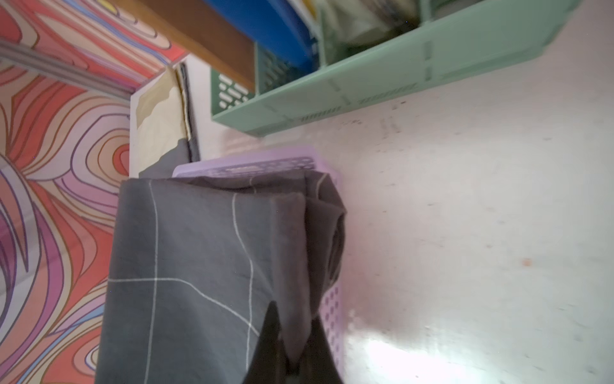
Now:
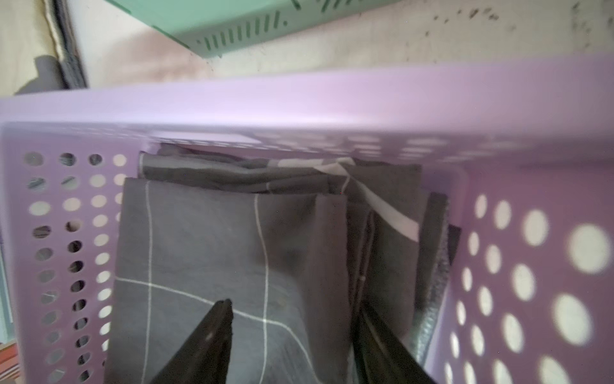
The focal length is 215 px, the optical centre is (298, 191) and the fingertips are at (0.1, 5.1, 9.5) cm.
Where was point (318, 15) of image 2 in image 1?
[300, 122]
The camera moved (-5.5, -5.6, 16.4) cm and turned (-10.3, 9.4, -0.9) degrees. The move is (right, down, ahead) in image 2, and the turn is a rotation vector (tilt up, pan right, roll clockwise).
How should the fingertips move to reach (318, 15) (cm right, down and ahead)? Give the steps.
Same point in image 1: (300, 122)
Lens distortion: small
With the camera's turn undone = (300, 122) rotated by (10.3, -9.4, 0.9) degrees = (265, 75)
Shift in y = 75 - 15 = 60 px
Pixels from centre = 75 - 191 = -116 px
Depth = (focal length * move down - pixels from centre * move ahead) / shift = (215 * (-5.6) - (-116) * 16.4) / 60 = (-1204 - (-1902.4)) / 60 = 698.4 / 60 = 11.6 cm
Right of the camera: about 1.1 cm
Down from the camera: about -8.9 cm
Offset = (right, down, depth) - fingertips = (1.1, -8.9, 11.6) - (0.1, 5.1, 9.5) = (1.0, -14.0, 2.1) cm
Between the fingers? no
